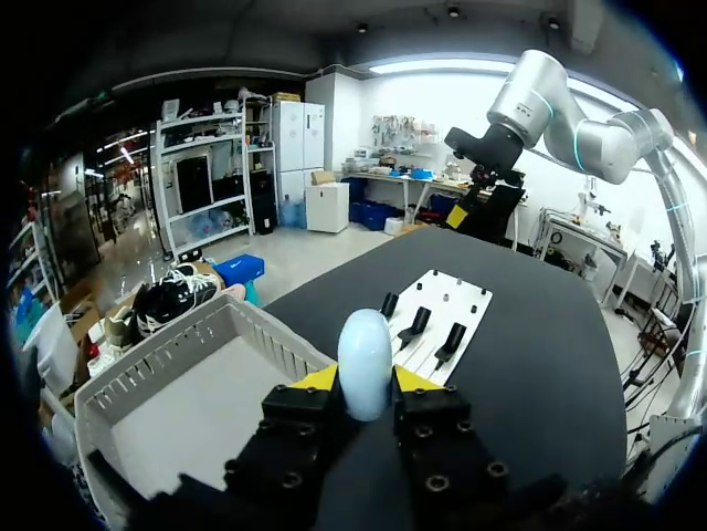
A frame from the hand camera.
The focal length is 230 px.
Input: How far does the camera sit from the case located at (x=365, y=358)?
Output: 92 millimetres.
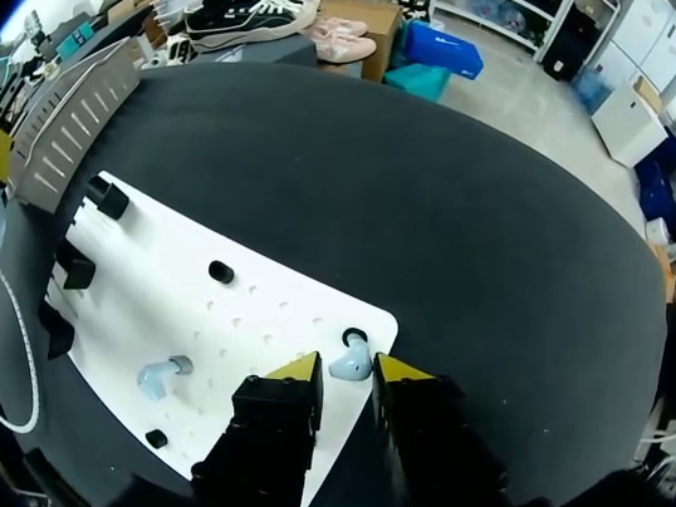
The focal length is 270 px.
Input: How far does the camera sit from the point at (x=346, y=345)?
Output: 129 millimetres.
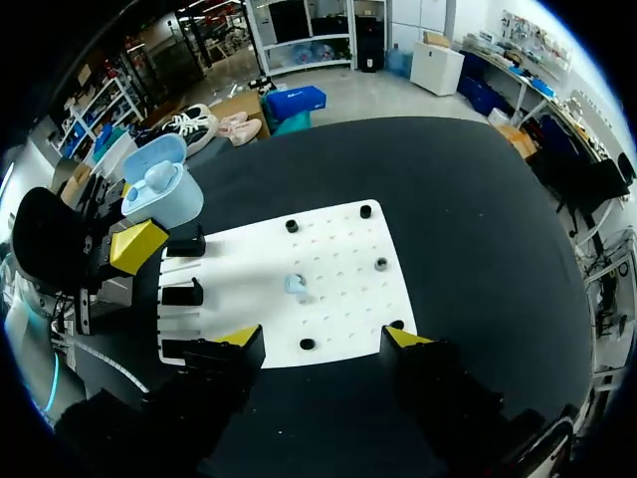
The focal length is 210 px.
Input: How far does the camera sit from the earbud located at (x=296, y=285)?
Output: 169 millimetres.
